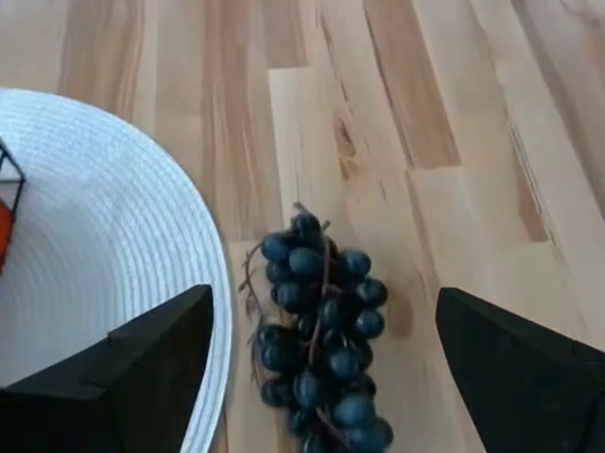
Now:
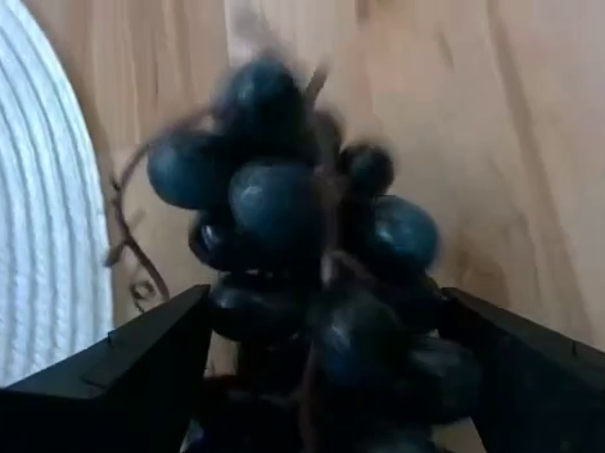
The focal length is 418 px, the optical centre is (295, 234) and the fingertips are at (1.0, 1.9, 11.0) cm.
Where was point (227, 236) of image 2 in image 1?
[286, 273]
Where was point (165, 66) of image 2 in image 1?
[251, 204]
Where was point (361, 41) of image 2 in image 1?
[344, 189]
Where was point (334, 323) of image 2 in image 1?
[327, 306]
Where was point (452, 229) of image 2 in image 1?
[386, 278]
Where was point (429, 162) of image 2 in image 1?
[374, 244]
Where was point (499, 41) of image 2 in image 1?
[411, 190]
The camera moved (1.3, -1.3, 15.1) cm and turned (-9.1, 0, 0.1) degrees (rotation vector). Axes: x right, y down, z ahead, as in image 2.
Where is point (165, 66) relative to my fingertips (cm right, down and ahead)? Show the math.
In image 1: (251, 204)
Lens distortion: small
Without the rotation = (251, 204) rotated by (9.1, 0, -0.1) degrees = (250, 136)
Shift in x = 250 - 165 = 85 px
Pixels from centre = 250 - 295 = -45 px
Depth = (focal length * move right - pixels from centre * move ahead) / shift = (418 * 1.3 - (-45) * 15.1) / 85 = (543.4 - (-679.5)) / 85 = 1222.9 / 85 = 14.4 cm
Right of the camera = (x - centre x) * depth / focal length = (165 - 295) * 14.4 / 418 = -4.5 cm
Down from the camera = (y - centre y) * depth / focal length = (66 - 234) * 14.4 / 418 = -5.8 cm
From the fingertips = (right, down, depth) - fingertips = (-4.5, -5.8, 14.4) - (1.0, 1.9, 11.0) = (-5.5, -7.7, 3.4) cm
Between the fingers? no
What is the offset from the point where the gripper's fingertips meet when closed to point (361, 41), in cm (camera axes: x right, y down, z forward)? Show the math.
In image 1: (344, 189)
Lens distortion: small
Without the rotation = (344, 189) rotated by (9.1, 0, -0.1) degrees = (345, 120)
Shift in y = 120 - 41 = 79 px
Pixels from centre = 120 - 234 = -114 px
Depth = (focal length * move down - pixels from centre * move ahead) / shift = (418 * (-1.3) - (-114) * 15.1) / 79 = (-543.4 - (-1721.4)) / 79 = 1178 / 79 = 14.9 cm
Right of the camera = (x - centre x) * depth / focal length = (361 - 295) * 14.9 / 418 = 2.4 cm
Down from the camera = (y - centre y) * depth / focal length = (41 - 234) * 14.9 / 418 = -6.9 cm
From the fingertips = (right, down, depth) - fingertips = (2.4, -6.9, 14.9) - (1.0, 1.9, 11.0) = (1.4, -8.8, 3.9) cm
Between the fingers? no
